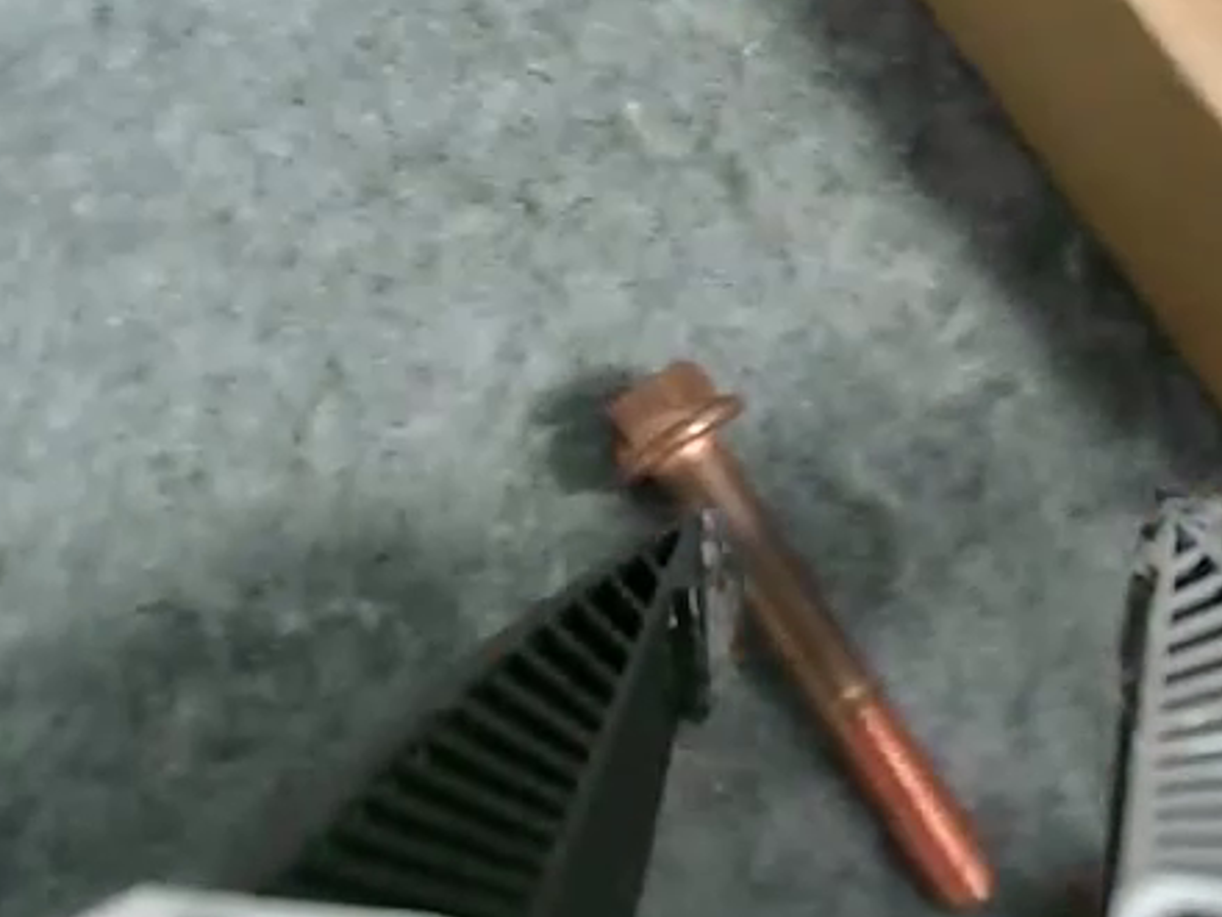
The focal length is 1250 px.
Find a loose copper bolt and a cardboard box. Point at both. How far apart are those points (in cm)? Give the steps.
Loose copper bolt: pixel (790, 612), depth: about 15.2 cm
Cardboard box: pixel (1162, 179), depth: about 15.7 cm
Difference across the image: about 7.1 cm
Depth difference = 15.7 - 15.2 = 0.5 cm
Distance = sqrt(difference across the image^2 + depth difference^2) = sqrt(7.1^2 + 0.5^2) = 7.1 cm
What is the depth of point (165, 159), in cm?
16.0
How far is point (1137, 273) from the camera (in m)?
0.17
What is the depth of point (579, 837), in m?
0.09
